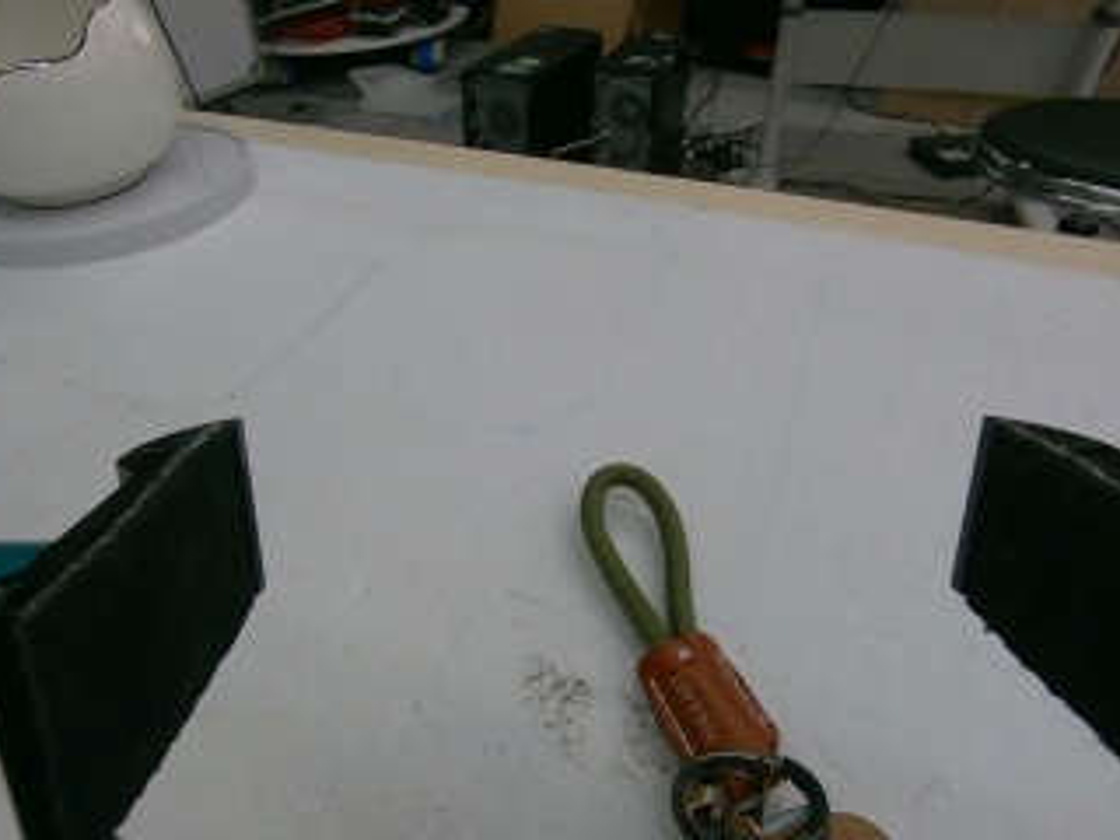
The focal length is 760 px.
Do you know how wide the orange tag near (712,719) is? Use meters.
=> 0.023 meters.
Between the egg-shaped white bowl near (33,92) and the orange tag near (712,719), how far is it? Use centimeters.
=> 38.7 centimeters.
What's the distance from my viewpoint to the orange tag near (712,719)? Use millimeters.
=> 179 millimeters.
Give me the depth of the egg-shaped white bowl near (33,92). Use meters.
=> 0.346 meters.
